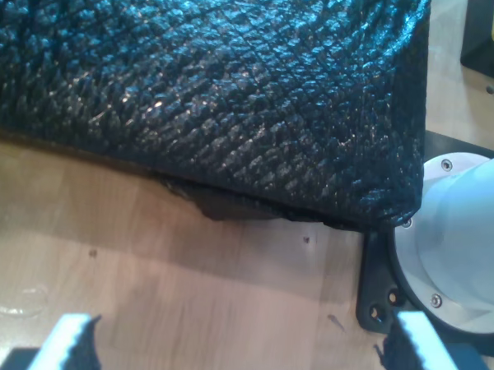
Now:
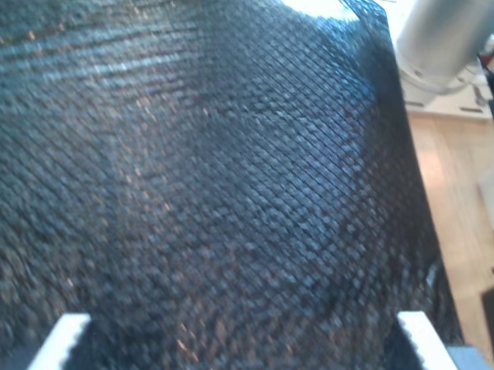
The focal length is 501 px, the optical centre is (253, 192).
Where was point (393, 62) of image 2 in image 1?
out of view
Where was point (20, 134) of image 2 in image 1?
out of view
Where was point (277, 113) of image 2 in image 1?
out of view
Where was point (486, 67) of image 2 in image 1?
out of view
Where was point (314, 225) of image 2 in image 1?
out of view
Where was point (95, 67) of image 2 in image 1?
out of view
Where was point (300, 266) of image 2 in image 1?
out of view
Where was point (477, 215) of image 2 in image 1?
out of view
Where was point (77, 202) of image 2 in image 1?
out of view
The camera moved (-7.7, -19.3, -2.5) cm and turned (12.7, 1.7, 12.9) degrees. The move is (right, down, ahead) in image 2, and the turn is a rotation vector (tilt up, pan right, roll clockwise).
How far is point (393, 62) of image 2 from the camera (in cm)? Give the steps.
Match in image 1: out of view, so can't triangulate
Depth by eye ≈ 49.3 cm
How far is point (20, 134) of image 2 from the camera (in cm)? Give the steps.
Match in image 1: out of view, so can't triangulate
Depth by eye ≈ 36.4 cm
